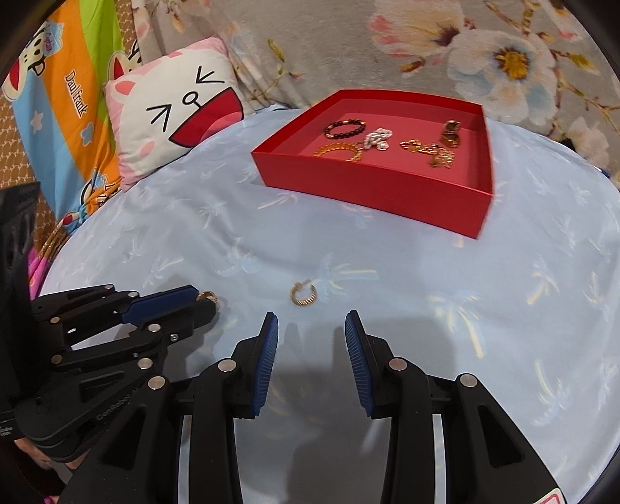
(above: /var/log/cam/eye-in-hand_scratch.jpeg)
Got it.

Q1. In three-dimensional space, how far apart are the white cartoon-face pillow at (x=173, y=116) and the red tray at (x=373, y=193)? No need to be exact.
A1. My estimate is 19 inches.

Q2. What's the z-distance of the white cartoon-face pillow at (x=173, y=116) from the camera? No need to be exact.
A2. Estimated at 15 inches.

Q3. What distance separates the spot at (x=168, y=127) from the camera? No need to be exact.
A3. I'd say 16 inches.

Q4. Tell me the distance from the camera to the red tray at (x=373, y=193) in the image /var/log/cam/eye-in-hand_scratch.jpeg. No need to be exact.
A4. Close to 8 inches.

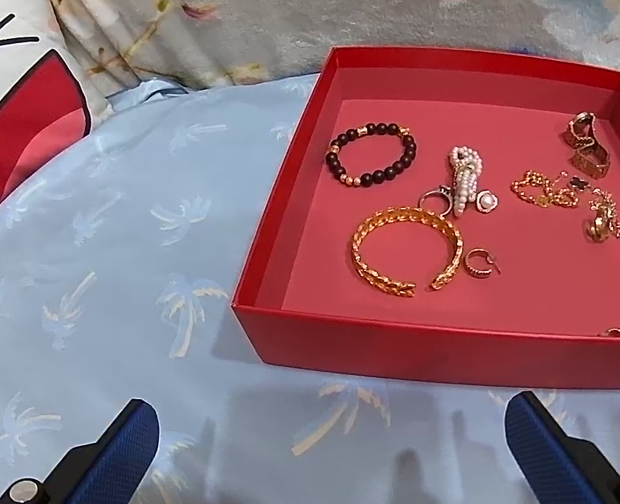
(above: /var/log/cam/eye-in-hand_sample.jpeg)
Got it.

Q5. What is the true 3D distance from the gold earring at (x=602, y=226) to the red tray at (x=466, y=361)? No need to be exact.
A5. roughly 6 inches

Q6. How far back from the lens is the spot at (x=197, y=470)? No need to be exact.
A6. 6 inches, roughly.

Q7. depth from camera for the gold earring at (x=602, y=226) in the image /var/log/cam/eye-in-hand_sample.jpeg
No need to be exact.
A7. Roughly 8 inches.

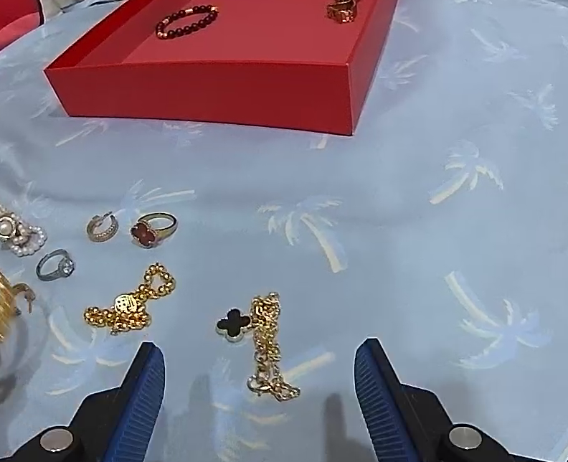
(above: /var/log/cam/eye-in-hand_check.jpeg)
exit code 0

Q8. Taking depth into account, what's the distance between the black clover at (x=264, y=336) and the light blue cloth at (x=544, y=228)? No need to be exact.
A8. Looks like 6 inches.

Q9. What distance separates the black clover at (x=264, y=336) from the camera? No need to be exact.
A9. 7 inches or so.

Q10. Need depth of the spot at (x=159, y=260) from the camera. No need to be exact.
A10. The depth is 8 inches.

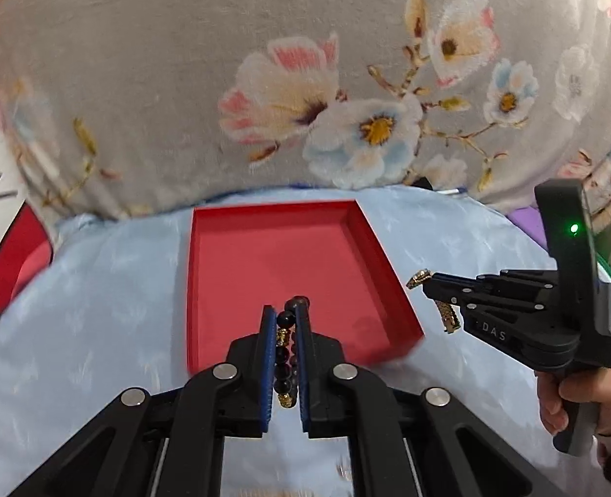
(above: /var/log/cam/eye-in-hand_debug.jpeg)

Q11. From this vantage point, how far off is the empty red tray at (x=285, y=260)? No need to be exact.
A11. It's about 16 inches away.

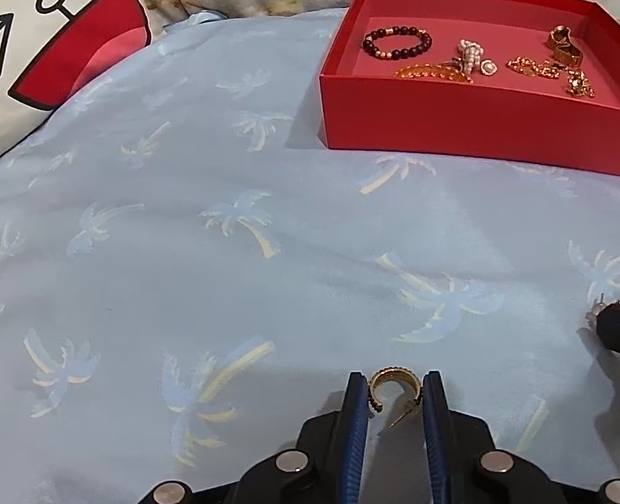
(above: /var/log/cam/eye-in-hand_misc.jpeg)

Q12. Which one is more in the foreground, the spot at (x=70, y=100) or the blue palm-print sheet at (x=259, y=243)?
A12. The blue palm-print sheet at (x=259, y=243), by the look of it.

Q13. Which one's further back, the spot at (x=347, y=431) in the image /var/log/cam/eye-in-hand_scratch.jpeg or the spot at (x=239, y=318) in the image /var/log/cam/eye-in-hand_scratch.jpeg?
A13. The spot at (x=239, y=318) in the image /var/log/cam/eye-in-hand_scratch.jpeg, I'd say.

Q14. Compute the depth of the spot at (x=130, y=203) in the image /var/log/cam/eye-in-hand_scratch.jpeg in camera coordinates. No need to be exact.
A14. Looks like 14 inches.

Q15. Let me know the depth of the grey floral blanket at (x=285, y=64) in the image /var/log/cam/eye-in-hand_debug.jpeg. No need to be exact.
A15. About 14 inches from the camera.

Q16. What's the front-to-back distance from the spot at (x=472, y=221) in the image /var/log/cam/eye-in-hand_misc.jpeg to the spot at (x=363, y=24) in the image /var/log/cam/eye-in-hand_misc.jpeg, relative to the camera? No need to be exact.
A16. Around 6 inches, I think.

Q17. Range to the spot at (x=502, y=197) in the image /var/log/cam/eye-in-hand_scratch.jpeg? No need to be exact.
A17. It's about 8 inches away.

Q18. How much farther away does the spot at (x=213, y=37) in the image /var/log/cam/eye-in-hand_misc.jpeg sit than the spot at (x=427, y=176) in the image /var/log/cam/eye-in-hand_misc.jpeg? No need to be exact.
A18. 7 inches, approximately.

